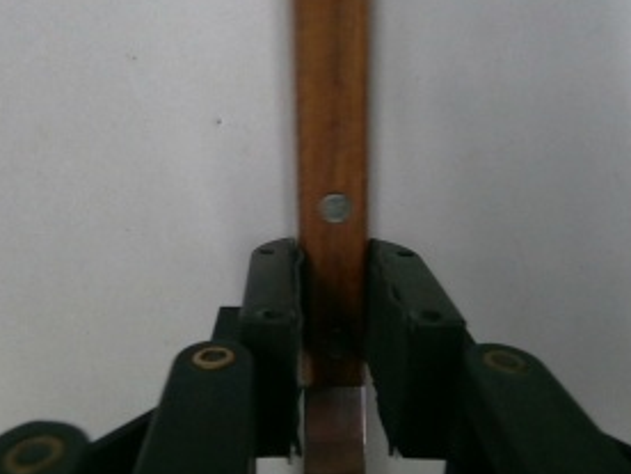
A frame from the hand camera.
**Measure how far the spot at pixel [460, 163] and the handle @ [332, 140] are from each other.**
That's roughly 1.6 inches.

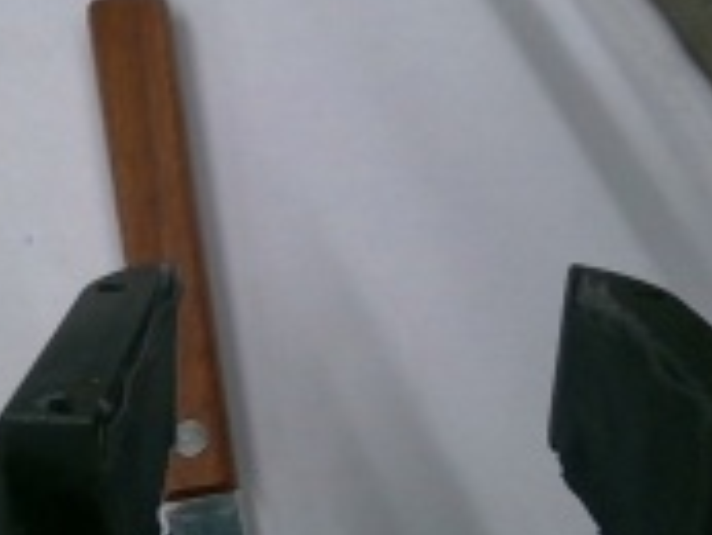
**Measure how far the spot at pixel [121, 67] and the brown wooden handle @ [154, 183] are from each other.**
That's roughly 1.0 inches.

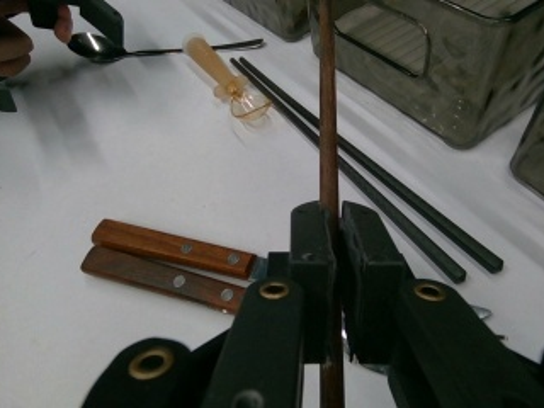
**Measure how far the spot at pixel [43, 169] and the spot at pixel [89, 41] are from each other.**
That's roughly 5.4 inches.

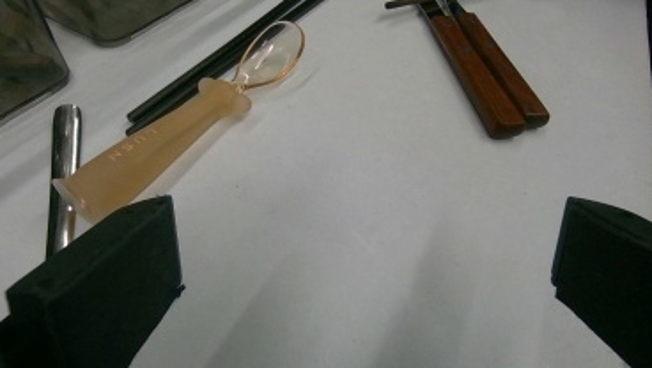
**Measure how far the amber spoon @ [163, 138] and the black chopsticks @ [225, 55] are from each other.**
That's roughly 2.8 inches.

